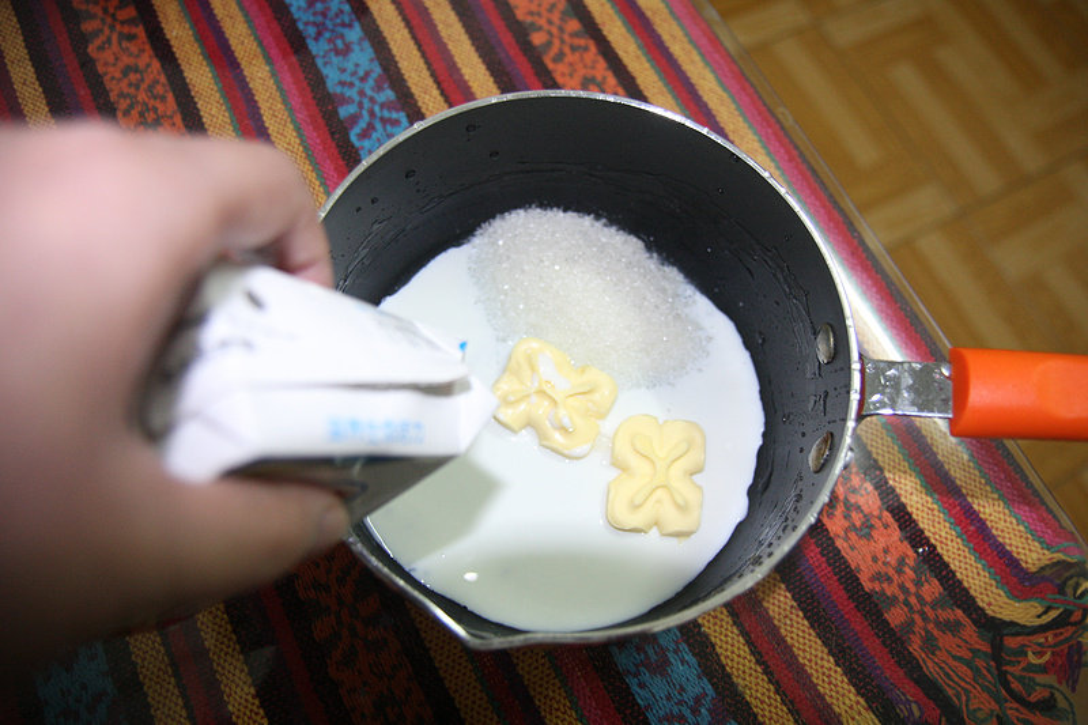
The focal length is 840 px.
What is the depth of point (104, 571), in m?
0.15
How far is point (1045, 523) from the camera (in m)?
0.29
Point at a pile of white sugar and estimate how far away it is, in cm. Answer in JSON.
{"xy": [586, 294], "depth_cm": 29.6}
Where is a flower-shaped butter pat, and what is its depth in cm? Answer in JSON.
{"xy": [552, 397], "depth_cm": 27.4}
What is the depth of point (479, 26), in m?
0.34
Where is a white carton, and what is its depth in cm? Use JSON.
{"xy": [308, 386], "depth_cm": 15.9}
